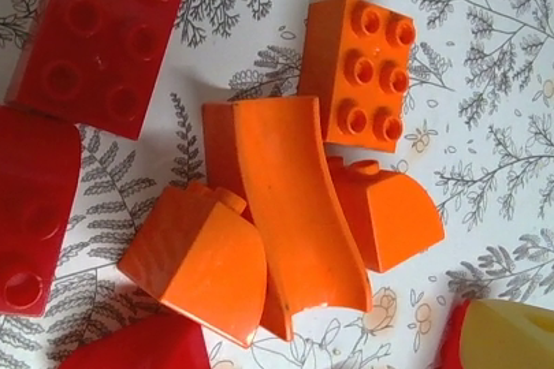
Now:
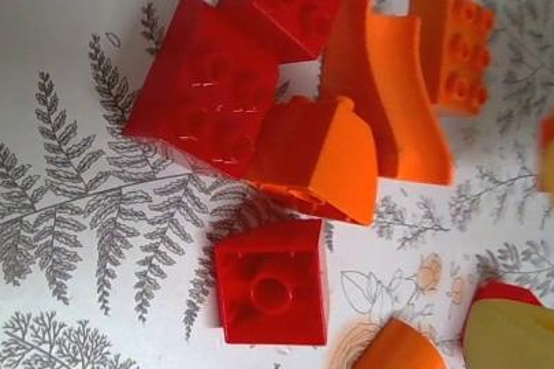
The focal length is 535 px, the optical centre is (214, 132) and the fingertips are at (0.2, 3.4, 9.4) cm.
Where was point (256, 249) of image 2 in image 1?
out of view
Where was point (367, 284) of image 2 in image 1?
[290, 348]
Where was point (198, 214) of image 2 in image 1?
[30, 337]
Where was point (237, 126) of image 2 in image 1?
[20, 260]
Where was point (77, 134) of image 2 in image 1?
out of view
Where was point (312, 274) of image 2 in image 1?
out of view
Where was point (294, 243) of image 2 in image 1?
out of view
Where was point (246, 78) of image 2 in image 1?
[21, 202]
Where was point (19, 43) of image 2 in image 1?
out of view
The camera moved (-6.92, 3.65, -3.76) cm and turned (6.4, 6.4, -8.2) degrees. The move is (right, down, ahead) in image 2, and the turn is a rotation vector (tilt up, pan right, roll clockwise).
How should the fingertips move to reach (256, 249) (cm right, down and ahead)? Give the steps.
Same point in image 1: out of view, so can't triangulate
Depth: about 16.1 cm
Right of the camera = (x - centre x) * depth / focal length = (256 - 214) * 16.1 / 535 = 1.3 cm
Down from the camera = (y - centre y) * depth / focal length = (249 - 132) * 16.1 / 535 = 3.5 cm
From the fingertips = (right, down, depth) - fingertips = (1.3, 3.5, 16.1) - (0.2, 3.4, 9.4) = (1.1, 0.1, 6.7) cm
Between the fingers? no
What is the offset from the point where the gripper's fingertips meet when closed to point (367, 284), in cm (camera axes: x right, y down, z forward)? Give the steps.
Same point in image 1: (290, 348)
Lens distortion: small
With the camera's turn undone = (290, 348) rotated by (-6.4, -6.4, 8.2) degrees = (195, 424)
Parallax in x = 195 - 367 = -172 px
Pixels from centre = 195 - 214 = -19 px
Depth = (focal length * move right - pixels from centre * move ahead) / parallax = (535 * (-6.92) - (-19) * (-3.76)) / (-172) = (-3702.2 - 71.44) / (-172) = -3773.64 / (-172) = 21.9 cm
Right of the camera = (x - centre x) * depth / focal length = (367 - 214) * 21.9 / 535 = 6.3 cm
Down from the camera = (y - centre y) * depth / focal length = (284 - 132) * 21.9 / 535 = 6.2 cm
From the fingertips = (right, down, depth) - fingertips = (6.3, 6.2, 21.9) - (0.2, 3.4, 9.4) = (6.1, 2.8, 12.5) cm
Between the fingers? no
